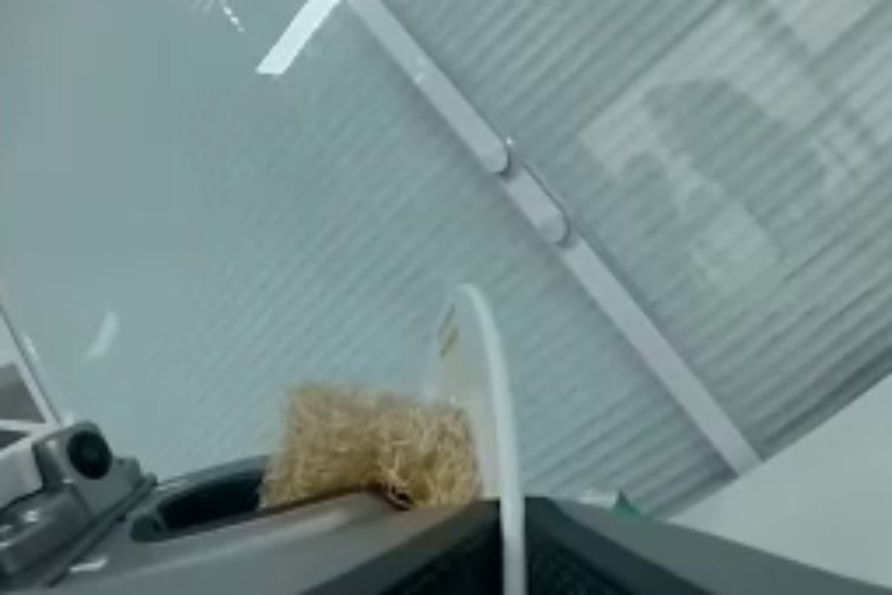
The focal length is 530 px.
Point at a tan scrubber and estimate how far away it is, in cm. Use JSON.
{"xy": [348, 439], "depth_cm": 14.1}
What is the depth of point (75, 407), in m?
0.86
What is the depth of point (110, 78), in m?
0.72
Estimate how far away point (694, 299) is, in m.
0.54
